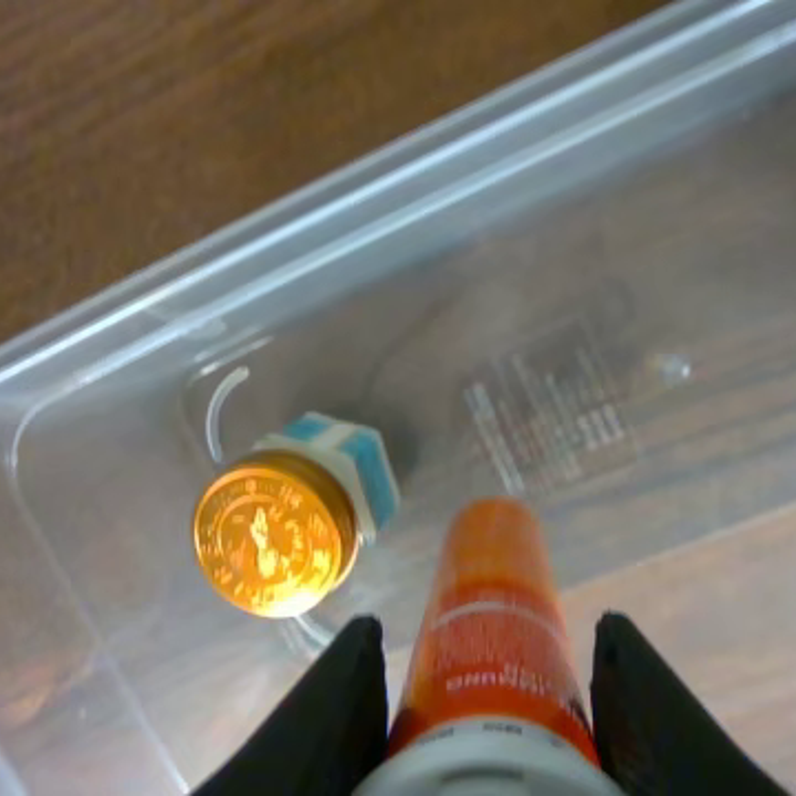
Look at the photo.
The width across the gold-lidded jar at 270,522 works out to 4 cm.
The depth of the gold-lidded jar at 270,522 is 17 cm.
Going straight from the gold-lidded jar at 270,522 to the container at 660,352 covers 12 cm.
